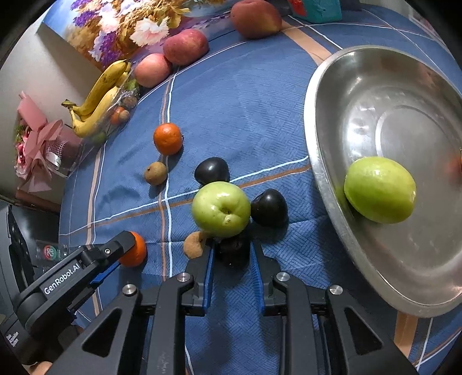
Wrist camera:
To move the green fruit at 379,186 toward the middle of the image, do I slide it left or right?
left
A shout from the camera bounces off each object. Which of the green apple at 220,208 or the small orange at 167,137 sends its echo back slower?
the small orange
Using clock directions with 12 straight ahead, is the green fruit at 379,186 nearer 9 o'clock or 3 o'clock for someone behind the camera facing the same way?
3 o'clock
Suppose the small orange at 167,137 is to be moved into the dark fruit at 268,208's column of the photo. Is the needed shift toward the right?
yes
Which side of the small orange at 167,137, right or left, should a spoon go if it must sit between the small orange at 167,137 and the dark fruit at 268,208 in the picture?
right
